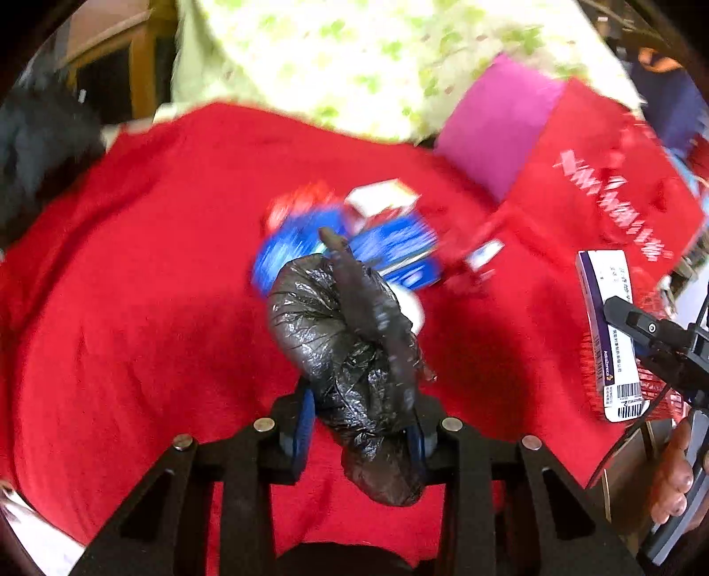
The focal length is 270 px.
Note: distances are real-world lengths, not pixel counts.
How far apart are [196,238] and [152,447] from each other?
0.25 m

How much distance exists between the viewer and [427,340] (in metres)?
0.26

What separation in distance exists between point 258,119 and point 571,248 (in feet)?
2.27

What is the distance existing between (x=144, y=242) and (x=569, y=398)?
58.1 cm

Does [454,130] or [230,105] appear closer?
[230,105]

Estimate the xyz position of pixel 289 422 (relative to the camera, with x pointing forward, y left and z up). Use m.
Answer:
(0.078, 0.020, -0.037)

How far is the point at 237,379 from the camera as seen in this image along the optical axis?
205mm

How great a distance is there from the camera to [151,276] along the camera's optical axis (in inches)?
9.76

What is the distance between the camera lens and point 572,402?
0.790 ft

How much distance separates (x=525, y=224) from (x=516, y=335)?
24.2cm

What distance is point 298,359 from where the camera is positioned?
0.10 metres

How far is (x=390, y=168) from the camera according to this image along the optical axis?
0.50 metres

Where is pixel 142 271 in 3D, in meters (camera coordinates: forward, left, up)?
(0.250, 0.251, 0.039)

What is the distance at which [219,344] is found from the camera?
0.723 ft

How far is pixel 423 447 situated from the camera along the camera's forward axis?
70mm

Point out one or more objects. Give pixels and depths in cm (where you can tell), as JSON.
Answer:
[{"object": "crumpled black plastic bag", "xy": [351, 350], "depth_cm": 9.6}, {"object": "red blanket", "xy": [133, 310], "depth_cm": 21.8}, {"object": "white medicine box", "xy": [609, 332]}]

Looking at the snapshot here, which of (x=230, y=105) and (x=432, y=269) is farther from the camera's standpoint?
(x=230, y=105)

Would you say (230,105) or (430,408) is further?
(230,105)
